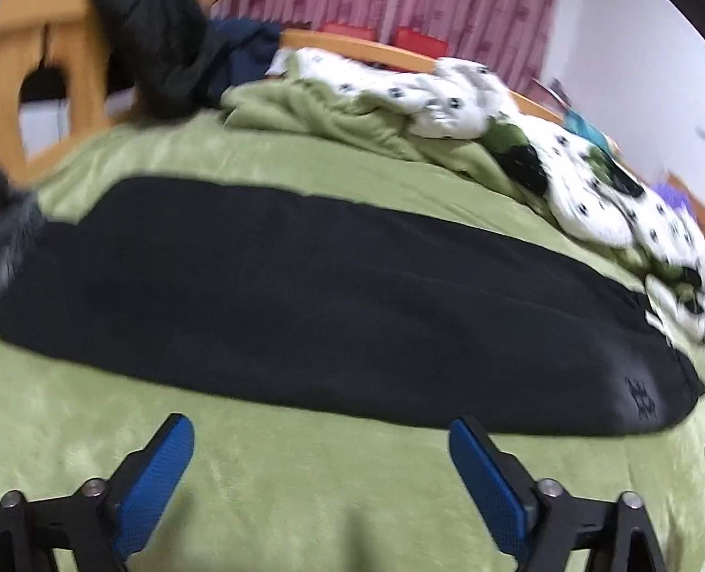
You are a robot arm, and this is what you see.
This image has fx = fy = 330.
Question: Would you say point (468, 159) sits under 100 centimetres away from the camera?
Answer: yes

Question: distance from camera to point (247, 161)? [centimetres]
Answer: 52.0 centimetres

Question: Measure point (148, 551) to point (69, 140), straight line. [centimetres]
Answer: 67.4 centimetres

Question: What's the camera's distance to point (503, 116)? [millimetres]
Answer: 631 millimetres

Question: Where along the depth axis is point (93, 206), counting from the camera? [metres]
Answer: 0.324 metres

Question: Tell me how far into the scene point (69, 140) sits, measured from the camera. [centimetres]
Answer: 41.6 centimetres

